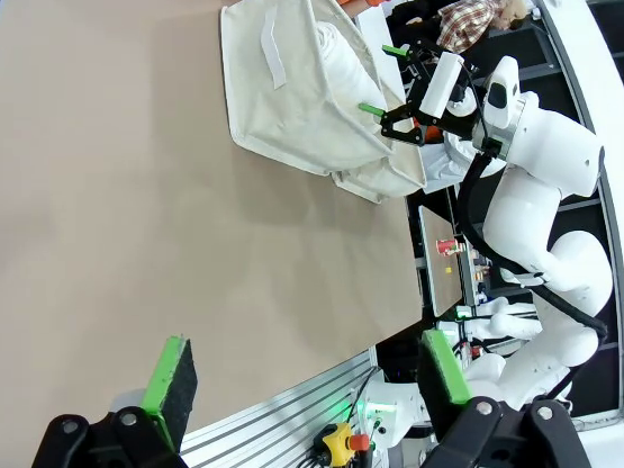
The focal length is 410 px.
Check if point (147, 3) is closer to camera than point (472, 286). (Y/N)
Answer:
Y
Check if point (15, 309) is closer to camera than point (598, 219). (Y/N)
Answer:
Y
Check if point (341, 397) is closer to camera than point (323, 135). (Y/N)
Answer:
N
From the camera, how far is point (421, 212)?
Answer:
approx. 205.2 cm
